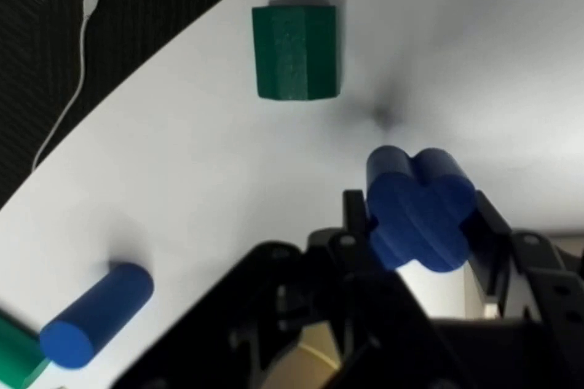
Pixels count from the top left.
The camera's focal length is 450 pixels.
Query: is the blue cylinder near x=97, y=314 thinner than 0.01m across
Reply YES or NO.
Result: NO
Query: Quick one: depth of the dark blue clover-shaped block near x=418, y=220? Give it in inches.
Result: 6in
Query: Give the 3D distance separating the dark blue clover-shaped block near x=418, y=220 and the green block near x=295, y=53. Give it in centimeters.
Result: 8cm
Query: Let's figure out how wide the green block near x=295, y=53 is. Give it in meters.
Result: 0.04m
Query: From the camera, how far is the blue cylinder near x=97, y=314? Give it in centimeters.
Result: 24cm
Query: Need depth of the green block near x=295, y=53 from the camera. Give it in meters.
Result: 0.18m
